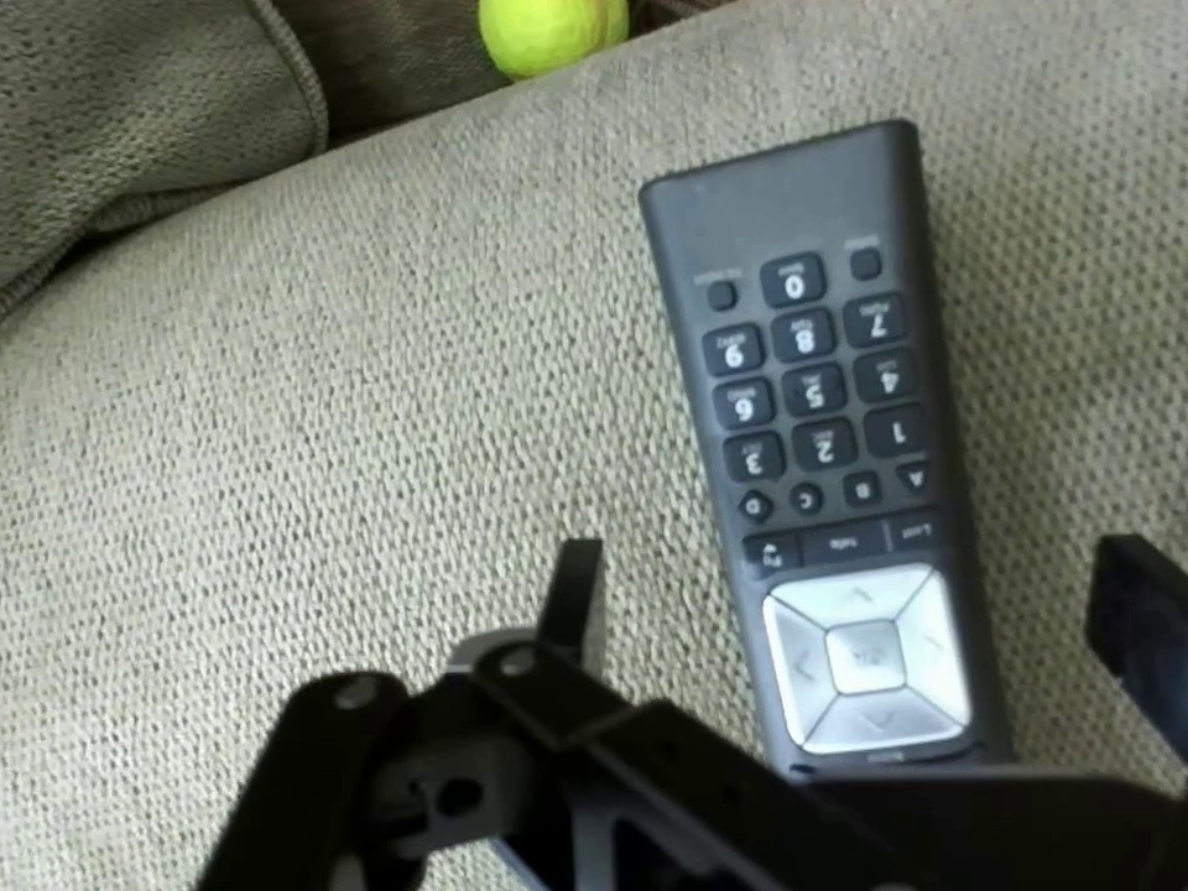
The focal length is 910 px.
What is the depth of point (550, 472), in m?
0.198
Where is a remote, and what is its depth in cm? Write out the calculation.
Pixel: (813, 384)
Edges: (708, 477), (961, 438)
Size in pixels = √((961 − 708)² + (477 − 438)²) = 256 px
Real size ≈ 4.6 cm
Distance = focal length × real size / size in pixels = 910 × 4.6 / 256 = 16.4 cm
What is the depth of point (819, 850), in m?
0.075
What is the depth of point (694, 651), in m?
0.194
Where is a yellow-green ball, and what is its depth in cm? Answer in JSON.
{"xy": [553, 34], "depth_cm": 37.0}
